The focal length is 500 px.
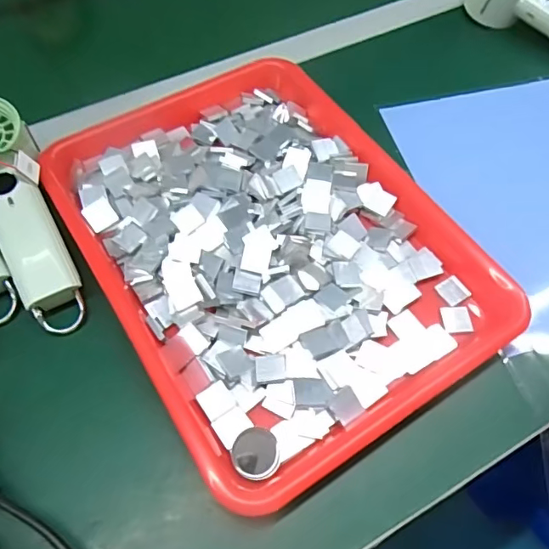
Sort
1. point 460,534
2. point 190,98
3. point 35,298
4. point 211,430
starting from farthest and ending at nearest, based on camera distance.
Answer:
point 460,534, point 190,98, point 35,298, point 211,430

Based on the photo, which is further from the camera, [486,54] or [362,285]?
[486,54]

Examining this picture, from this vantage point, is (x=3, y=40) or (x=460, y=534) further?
(x=3, y=40)

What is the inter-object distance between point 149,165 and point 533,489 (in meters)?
0.980

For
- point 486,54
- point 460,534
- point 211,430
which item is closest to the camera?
point 211,430

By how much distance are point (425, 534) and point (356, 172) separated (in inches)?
32.39

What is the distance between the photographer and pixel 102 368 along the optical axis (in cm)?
35.8

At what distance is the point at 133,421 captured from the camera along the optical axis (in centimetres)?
34.0

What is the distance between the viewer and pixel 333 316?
0.355m

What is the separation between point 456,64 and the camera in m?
0.586

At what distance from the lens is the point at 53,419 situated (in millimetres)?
337

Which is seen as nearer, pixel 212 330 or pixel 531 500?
pixel 212 330

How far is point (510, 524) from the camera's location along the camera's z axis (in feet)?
3.212

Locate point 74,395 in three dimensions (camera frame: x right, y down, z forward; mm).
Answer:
(-138, 83, 348)

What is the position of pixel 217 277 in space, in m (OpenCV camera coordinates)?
(-0.042, 0.002, 0.368)

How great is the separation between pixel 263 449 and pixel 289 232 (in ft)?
0.522

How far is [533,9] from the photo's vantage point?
0.520 meters

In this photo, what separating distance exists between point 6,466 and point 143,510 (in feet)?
0.292

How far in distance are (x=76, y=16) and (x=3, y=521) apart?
47.98 inches

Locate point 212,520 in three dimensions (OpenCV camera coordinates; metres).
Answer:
(-0.037, 0.148, 0.304)

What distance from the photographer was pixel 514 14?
53.5cm

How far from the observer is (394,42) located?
58.2 cm

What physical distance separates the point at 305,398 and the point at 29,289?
206mm
